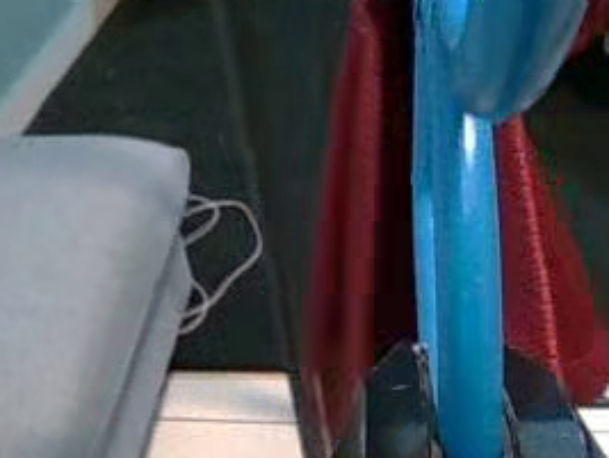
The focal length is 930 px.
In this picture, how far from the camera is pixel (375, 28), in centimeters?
The camera is 11.8 centimeters from pixel (375, 28).
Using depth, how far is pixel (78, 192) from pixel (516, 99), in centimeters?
Estimated: 94.6 centimeters.
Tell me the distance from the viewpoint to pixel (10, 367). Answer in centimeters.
It's 79.2 centimeters away.
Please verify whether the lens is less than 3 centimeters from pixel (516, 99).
No
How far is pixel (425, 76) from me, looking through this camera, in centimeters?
Approximately 8.4 centimeters.
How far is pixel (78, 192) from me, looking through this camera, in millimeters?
The depth is 979 millimeters.
